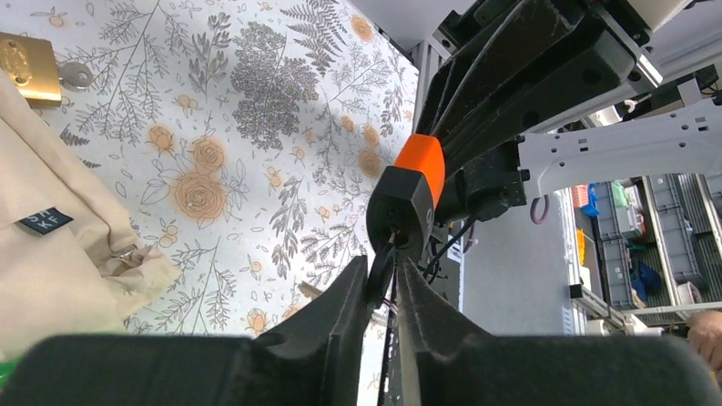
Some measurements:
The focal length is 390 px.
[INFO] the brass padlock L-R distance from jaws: 237 mm left
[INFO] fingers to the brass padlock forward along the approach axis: 161 mm
